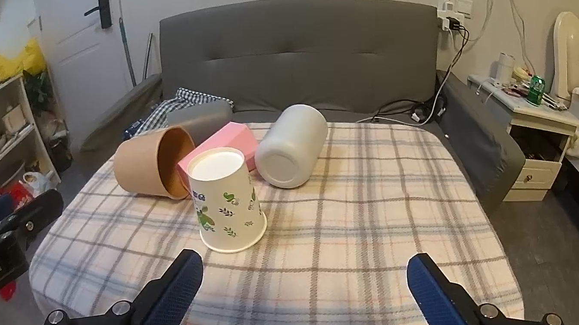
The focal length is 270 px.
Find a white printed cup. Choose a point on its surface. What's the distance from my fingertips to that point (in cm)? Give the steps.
Where the fingertips would meet: pixel (308, 252), depth ~ 12.9 cm
White printed cup: pixel (233, 221), depth ~ 22.7 cm
Ahead = object depth - fingertip depth = 22.7 - 12.9 = 9.8 cm
Right of the fingertips ~ -6.6 cm
Down from the fingertips ~ 0.1 cm
Total distance = sqrt(ahead**2 + right**2 + down**2) = sqrt(9.8**2 + (-6.6)**2 + 0.1**2) = 11.8 cm
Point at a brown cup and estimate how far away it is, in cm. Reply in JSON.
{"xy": [146, 160], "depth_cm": 25.9}
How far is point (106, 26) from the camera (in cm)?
93.5
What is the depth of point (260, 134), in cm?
43.6
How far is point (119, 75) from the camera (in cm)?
112.7
